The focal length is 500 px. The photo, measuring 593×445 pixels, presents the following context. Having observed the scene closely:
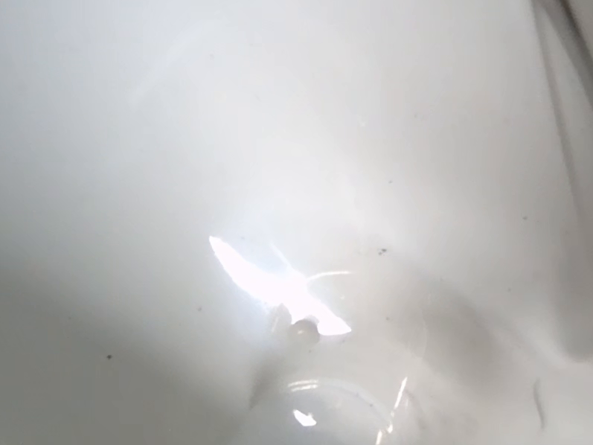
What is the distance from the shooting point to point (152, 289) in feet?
0.424

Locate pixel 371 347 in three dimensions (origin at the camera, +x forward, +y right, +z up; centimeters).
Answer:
(12.2, 1.9, -2.9)

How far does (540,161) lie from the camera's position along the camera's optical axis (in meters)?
0.095

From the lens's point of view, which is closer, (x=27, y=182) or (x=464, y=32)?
(x=464, y=32)

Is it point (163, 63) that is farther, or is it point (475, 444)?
point (475, 444)

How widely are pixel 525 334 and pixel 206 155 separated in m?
0.081

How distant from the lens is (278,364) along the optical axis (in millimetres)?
130

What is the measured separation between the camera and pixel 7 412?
0.159 meters

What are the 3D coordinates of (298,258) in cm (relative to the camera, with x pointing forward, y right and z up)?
(11.6, 0.1, -0.8)

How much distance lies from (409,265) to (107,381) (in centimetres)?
8.6

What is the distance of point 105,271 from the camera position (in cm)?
13.0

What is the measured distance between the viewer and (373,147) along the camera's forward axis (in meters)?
0.102

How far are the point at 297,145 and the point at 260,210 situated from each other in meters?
0.017

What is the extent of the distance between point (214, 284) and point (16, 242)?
44mm

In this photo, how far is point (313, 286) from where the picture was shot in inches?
4.66

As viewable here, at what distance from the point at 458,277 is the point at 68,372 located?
10.4 centimetres

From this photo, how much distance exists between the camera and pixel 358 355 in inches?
4.87

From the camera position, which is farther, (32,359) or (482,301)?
(32,359)

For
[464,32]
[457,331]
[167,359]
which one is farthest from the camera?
[167,359]

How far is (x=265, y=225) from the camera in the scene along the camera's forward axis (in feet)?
0.377

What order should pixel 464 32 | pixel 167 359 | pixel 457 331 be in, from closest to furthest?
pixel 464 32 < pixel 457 331 < pixel 167 359

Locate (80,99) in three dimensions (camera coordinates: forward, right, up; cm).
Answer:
(11.4, -3.9, 2.2)
